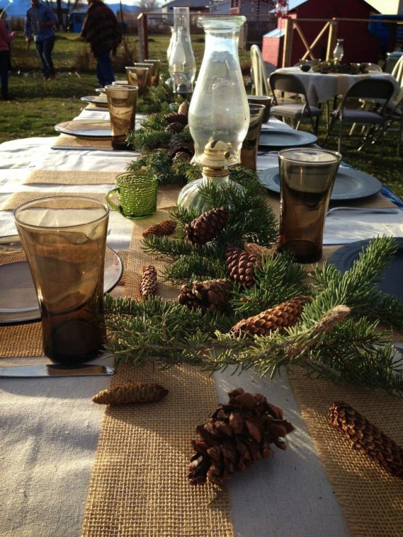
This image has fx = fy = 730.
How wide do my fingers need to spread to hold the pine cone at x=236, y=437, in centimeters? Just the number.
Answer:
4.5
Measure how far the brown glass tumbler at x=68, y=273 and the pine cone at x=236, y=437 are from each other. Measure in centimeters. Just the number.
Answer:
18.3
Can u tell how long the brown glass tumbler at x=68, y=273 is
Measure in centimeters. Just the number.
Answer:
13.3
